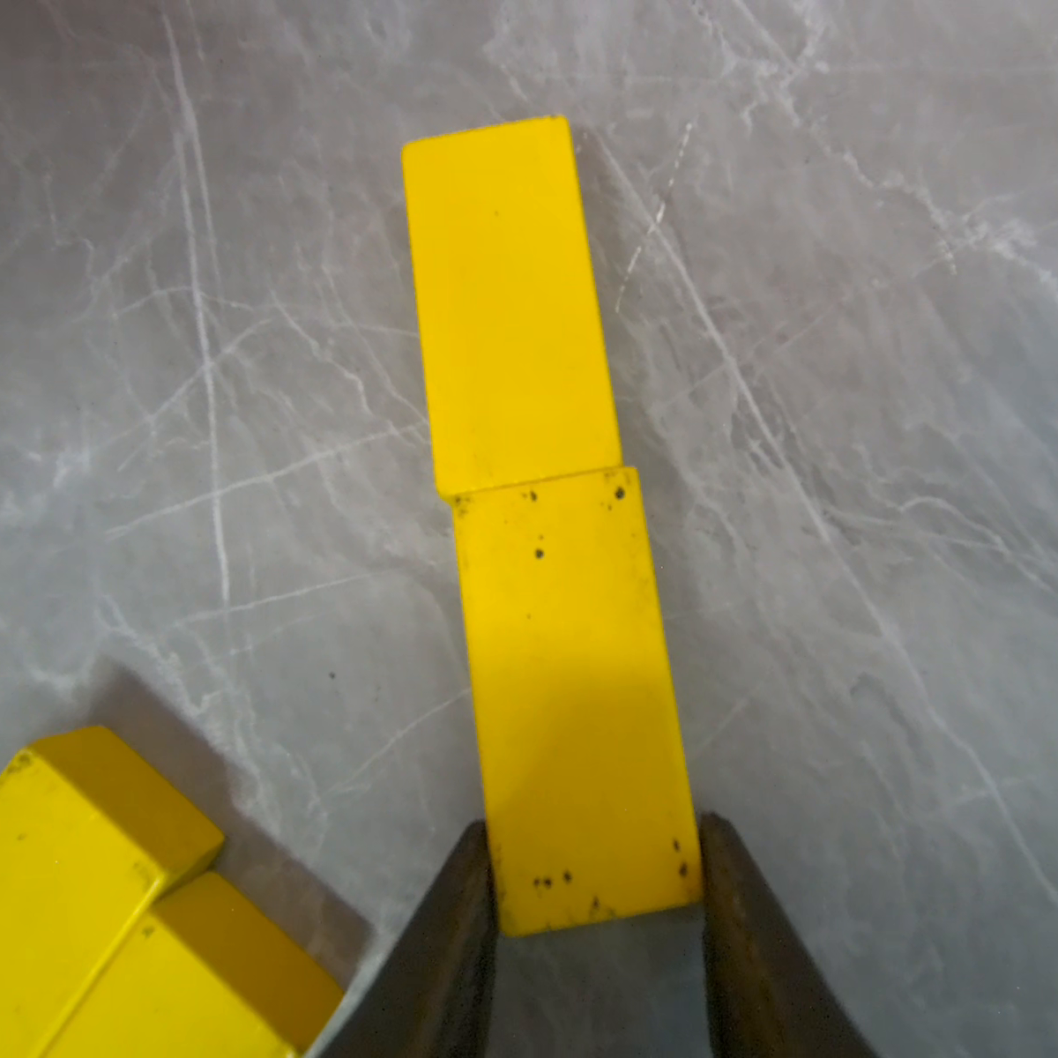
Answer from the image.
1. Would the yellow brick at (579, 740) make it through a 15mm-wide passage?
no
2. Guess how far the yellow block at (80, 839) is from the lens. A rough figure will do.
88mm
